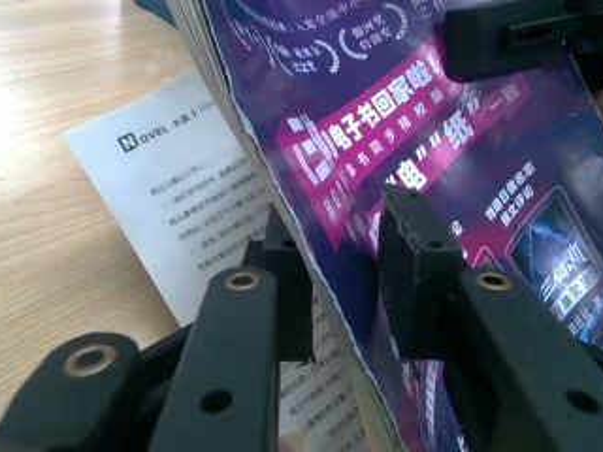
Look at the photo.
Q: i need the depth for the point at <343, 157>
[A] 206 millimeters
[B] 131 millimeters
A: B
Q: Estimate depth: the point at <6, 362>.
[A] 145 millimeters
[B] 88 millimeters
A: A
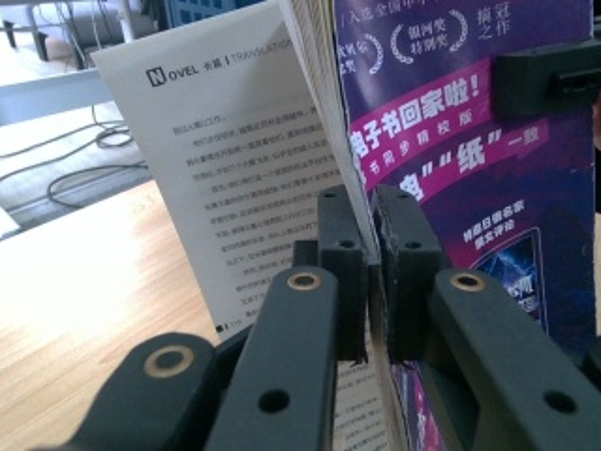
Q: i need the depth for the point at <376, 284>
[A] 135 millimeters
[B] 93 millimeters
A: B
Q: Estimate depth: the point at <121, 264>.
[A] 248 millimeters
[B] 395 millimeters
A: B
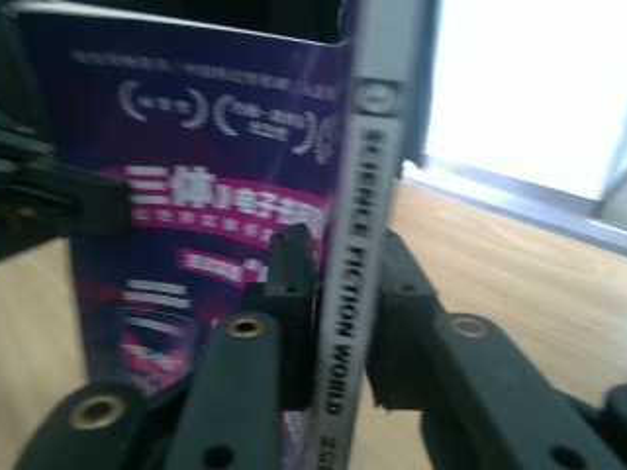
Q: i need the depth for the point at <132, 128>
[A] 78 millimeters
[B] 157 millimeters
A: B
Q: Estimate depth: the point at <200, 263>.
[A] 177 millimeters
[B] 99 millimeters
[C] 317 millimeters
[D] 55 millimeters
A: A
